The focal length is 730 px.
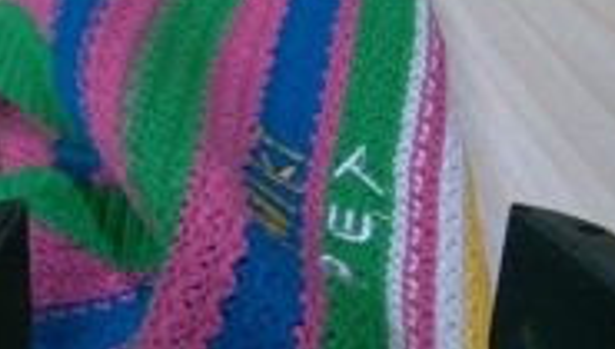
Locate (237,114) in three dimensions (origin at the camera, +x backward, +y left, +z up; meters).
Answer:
(-0.162, 0.016, 0.013)

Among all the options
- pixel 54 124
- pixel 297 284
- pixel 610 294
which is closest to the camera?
pixel 610 294

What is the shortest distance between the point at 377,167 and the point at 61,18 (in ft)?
0.278

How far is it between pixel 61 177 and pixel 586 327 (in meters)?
0.131

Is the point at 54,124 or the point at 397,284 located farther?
the point at 54,124

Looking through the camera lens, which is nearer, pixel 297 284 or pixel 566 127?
pixel 297 284

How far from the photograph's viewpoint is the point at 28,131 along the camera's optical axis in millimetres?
200

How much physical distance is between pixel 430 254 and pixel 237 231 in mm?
45

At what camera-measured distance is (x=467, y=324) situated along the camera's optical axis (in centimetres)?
15.3

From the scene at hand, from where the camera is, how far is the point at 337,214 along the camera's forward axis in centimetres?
15.7

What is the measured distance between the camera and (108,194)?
0.179m

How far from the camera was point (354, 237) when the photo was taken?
155 millimetres

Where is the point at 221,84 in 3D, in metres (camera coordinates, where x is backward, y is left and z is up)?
(-0.166, 0.020, 0.021)

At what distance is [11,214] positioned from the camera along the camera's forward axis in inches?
3.55

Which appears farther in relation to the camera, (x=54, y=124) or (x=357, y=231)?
(x=54, y=124)

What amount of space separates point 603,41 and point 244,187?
4.75 inches

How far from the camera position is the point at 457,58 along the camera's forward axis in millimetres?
212

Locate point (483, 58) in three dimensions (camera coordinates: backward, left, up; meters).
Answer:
(-0.212, -0.048, 0.032)

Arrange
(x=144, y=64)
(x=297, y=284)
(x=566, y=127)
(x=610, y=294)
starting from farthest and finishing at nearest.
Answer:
(x=566, y=127), (x=144, y=64), (x=297, y=284), (x=610, y=294)

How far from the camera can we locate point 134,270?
167 mm

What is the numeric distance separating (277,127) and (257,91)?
12 mm

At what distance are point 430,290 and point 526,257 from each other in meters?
0.056

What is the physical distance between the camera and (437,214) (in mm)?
164
